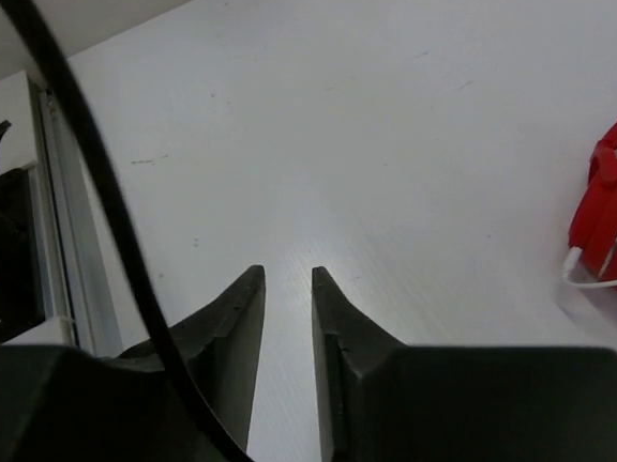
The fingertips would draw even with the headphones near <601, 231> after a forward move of 7.5 cm.
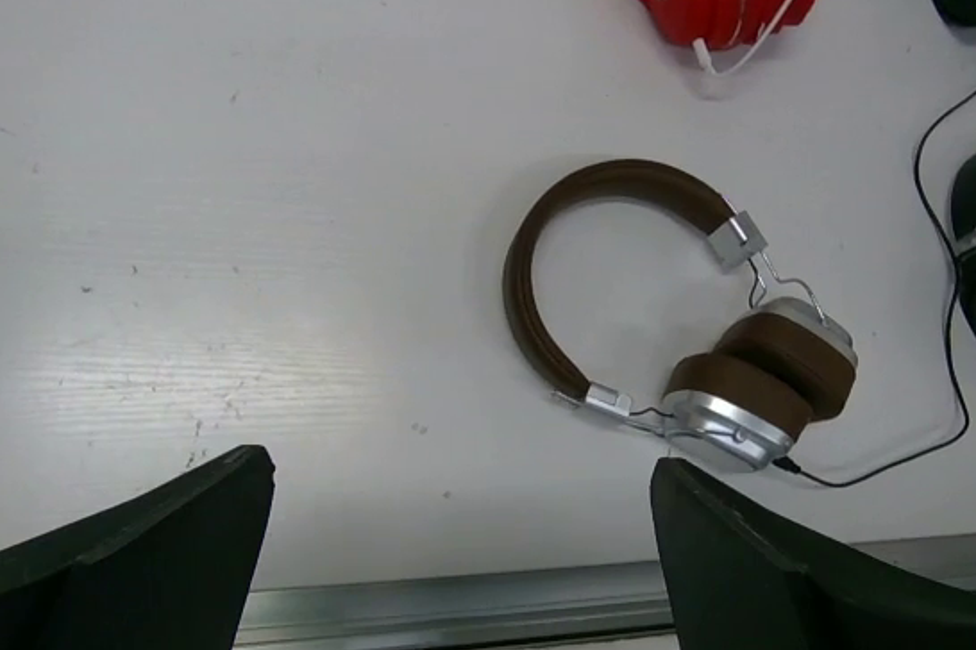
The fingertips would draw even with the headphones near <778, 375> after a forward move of 16.5 cm.
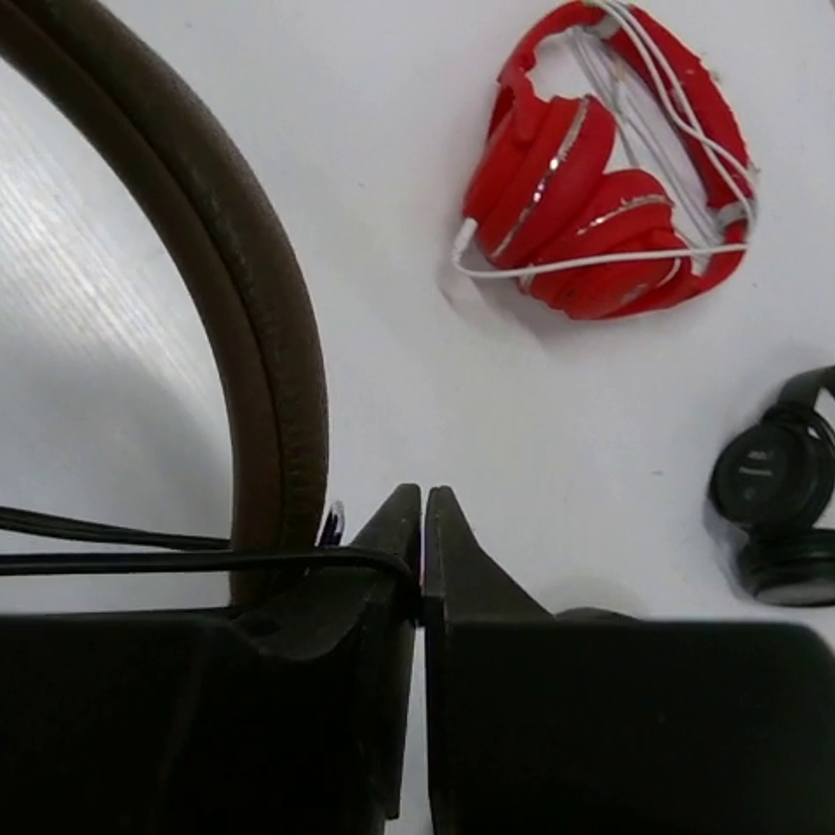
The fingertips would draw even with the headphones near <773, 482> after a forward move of 13.8 cm.
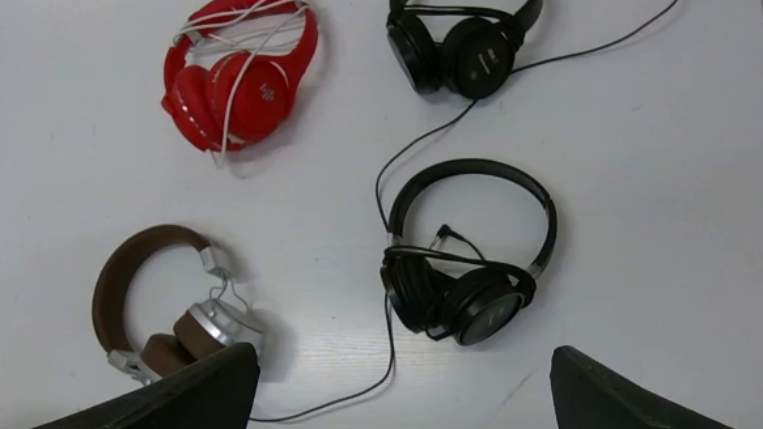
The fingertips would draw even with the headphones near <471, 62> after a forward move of 37.0 cm.
